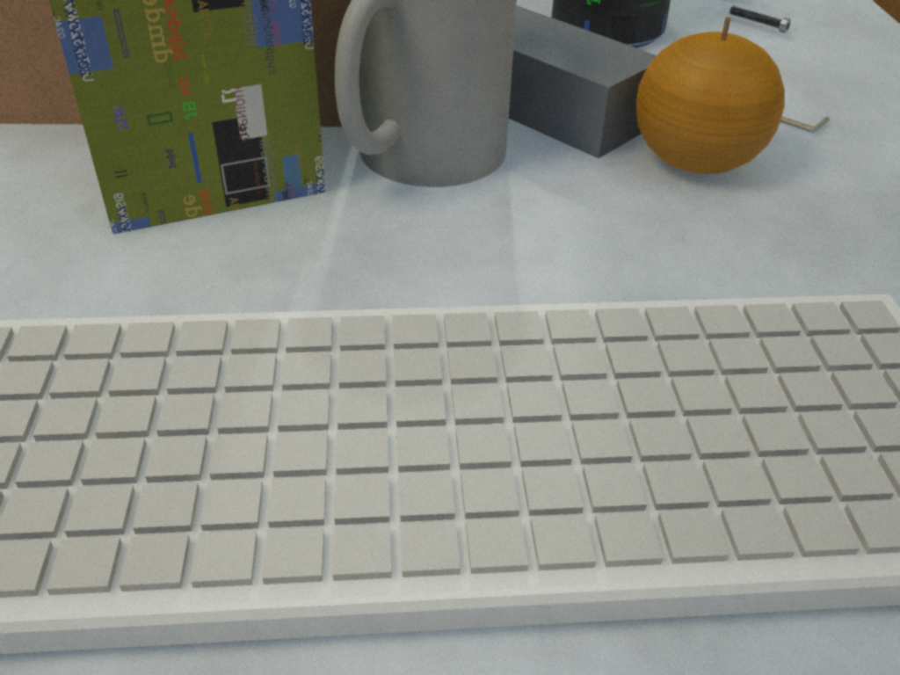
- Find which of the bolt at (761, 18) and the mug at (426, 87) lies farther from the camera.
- the bolt
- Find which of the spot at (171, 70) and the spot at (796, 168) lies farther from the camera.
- the spot at (796, 168)
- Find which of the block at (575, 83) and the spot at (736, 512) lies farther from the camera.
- the block at (575, 83)
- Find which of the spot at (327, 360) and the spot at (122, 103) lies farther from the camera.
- the spot at (122, 103)
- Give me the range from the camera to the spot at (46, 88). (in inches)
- about 18.0 inches
